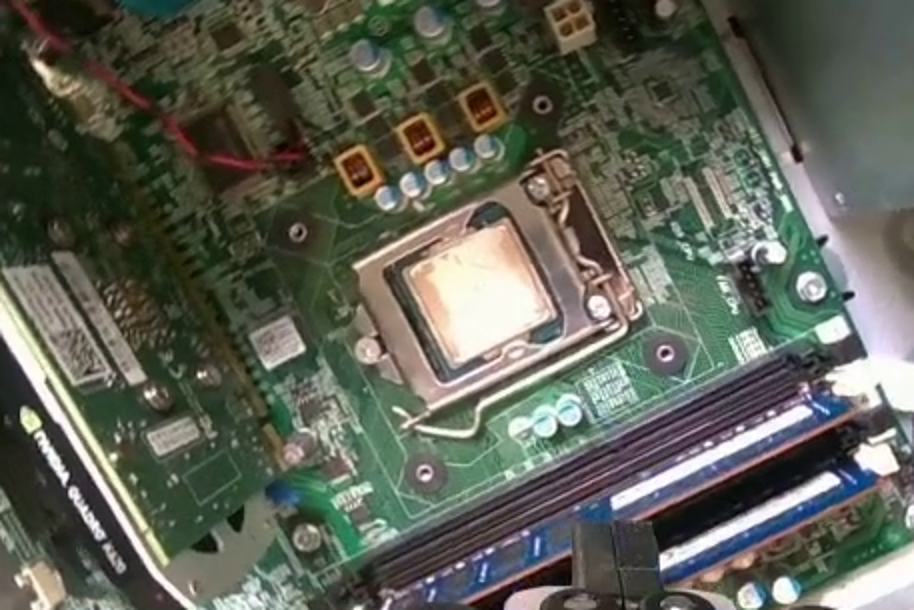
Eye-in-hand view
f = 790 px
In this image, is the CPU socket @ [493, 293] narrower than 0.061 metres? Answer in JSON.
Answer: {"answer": true}
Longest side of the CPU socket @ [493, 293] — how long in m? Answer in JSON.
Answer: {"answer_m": 0.074}
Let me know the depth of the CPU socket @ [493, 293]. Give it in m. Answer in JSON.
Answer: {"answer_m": 0.213}
